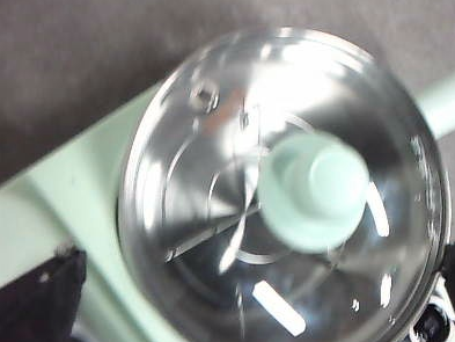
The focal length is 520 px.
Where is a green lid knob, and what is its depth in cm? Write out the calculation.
Position in the image: (312, 187)
Edge pixels: (303, 251), (320, 133)
Size in pixels = sqrt((320 - 303)^2 + (251 - 133)^2) = 119 px
True size ≈ 4.9 cm
Depth = focal length * true size / size in pixels = 520 * 4.9 / 119 = 21.4 cm
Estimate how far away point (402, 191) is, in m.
0.27
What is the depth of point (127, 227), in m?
0.21
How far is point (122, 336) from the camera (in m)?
0.26
